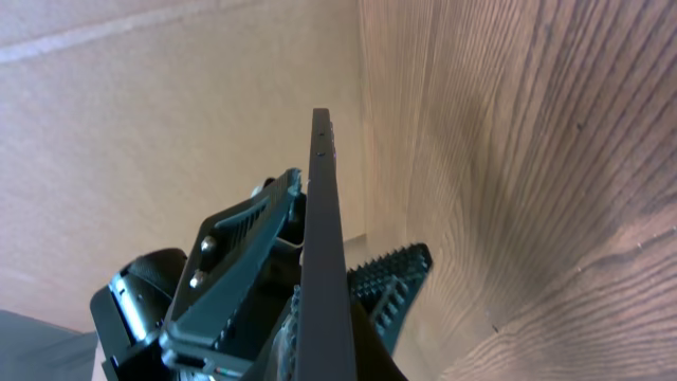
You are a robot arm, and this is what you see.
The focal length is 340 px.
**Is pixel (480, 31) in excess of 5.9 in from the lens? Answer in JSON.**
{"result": true}

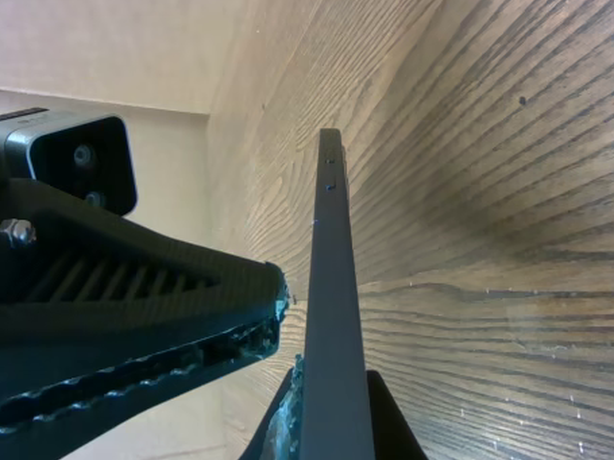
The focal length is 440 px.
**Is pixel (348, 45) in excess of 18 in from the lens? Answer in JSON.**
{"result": false}

